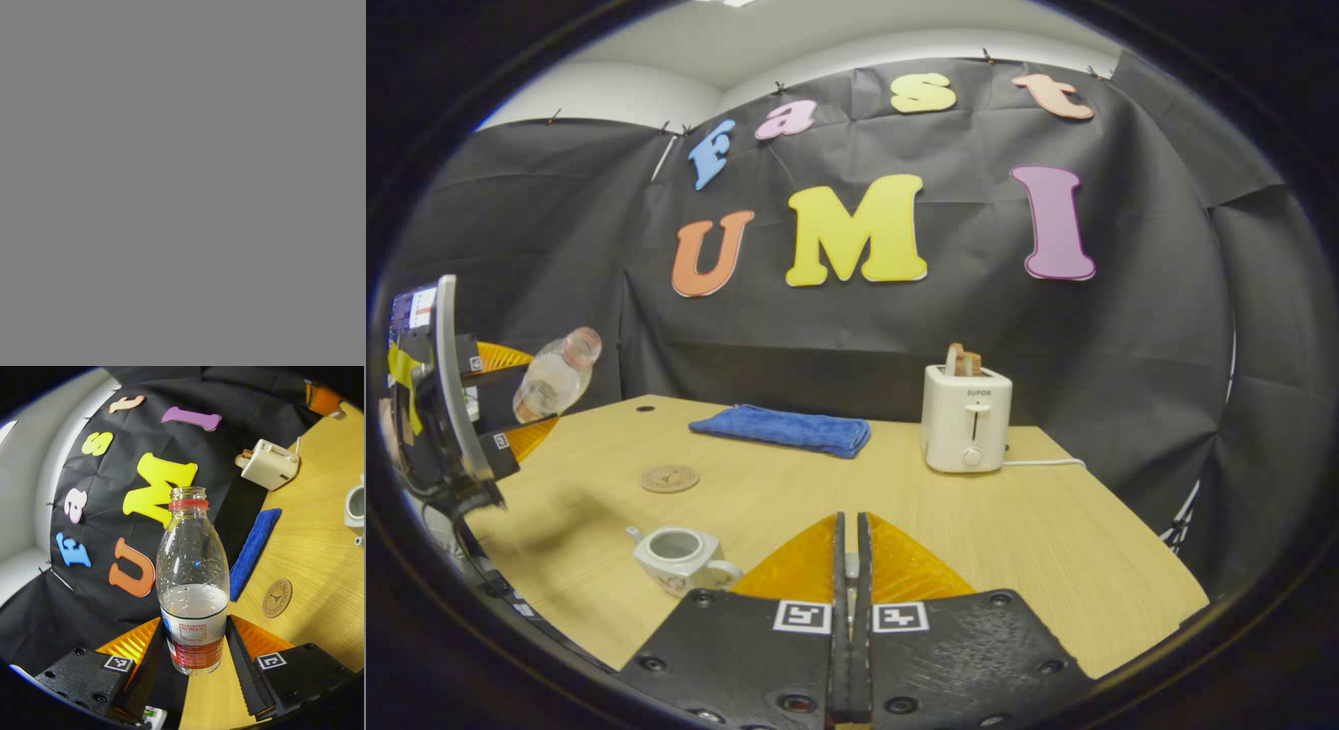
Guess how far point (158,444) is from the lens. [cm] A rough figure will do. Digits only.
60
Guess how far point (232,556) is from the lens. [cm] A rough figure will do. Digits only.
62
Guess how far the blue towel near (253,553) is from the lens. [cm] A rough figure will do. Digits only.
46
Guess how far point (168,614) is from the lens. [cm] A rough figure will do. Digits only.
11
